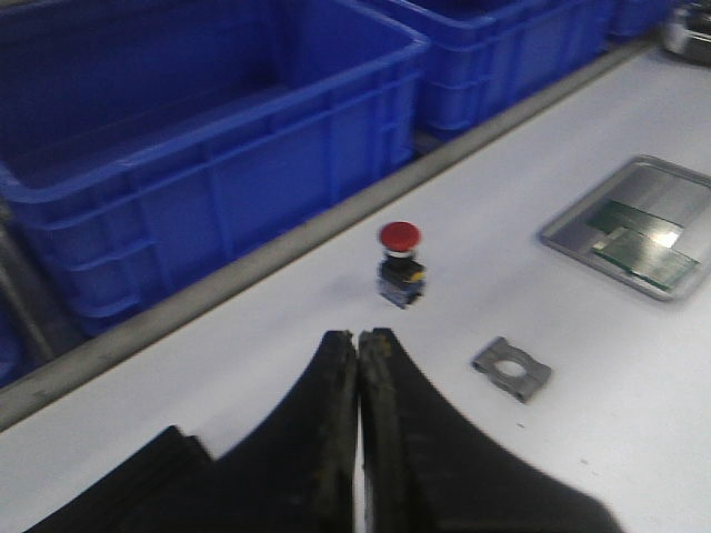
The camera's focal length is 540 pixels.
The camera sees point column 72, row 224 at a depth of 39.1 cm.
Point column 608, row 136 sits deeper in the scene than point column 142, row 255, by 30.2 cm.
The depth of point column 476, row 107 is 71.4 cm.
